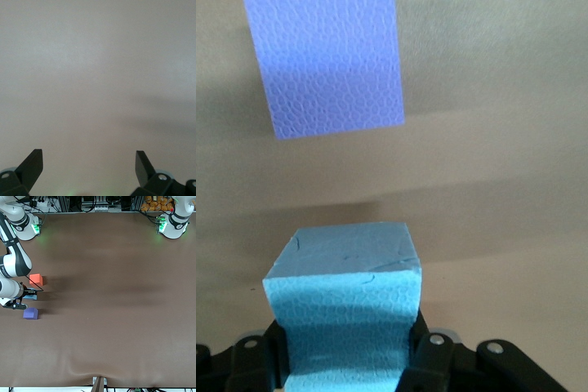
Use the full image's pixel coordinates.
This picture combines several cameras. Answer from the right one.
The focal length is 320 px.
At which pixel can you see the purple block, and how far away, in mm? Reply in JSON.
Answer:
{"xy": [326, 65], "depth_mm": 127}

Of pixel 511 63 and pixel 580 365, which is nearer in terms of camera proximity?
pixel 511 63

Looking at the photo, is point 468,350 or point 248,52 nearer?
point 468,350

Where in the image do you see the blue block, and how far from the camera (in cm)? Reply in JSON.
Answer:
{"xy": [345, 309], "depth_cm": 13.1}

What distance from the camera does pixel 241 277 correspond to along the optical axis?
9.49 inches

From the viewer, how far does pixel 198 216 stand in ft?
0.715

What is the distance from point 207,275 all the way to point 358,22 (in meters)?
0.219

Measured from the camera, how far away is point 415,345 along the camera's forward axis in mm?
129

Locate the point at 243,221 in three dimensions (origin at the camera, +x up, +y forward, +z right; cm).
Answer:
(-1.8, 22.2, -10.7)

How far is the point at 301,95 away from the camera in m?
0.132

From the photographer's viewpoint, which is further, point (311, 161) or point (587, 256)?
point (587, 256)

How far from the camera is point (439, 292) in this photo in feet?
0.856

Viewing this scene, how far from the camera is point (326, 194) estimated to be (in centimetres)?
21.9

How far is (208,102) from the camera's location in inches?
7.44

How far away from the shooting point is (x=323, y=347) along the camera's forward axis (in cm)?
13.6

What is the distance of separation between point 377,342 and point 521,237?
0.506ft

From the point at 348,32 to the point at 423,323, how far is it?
0.399 ft

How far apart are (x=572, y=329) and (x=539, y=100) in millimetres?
209

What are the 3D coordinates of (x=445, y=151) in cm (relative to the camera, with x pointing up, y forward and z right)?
(3.0, 21.4, 3.5)
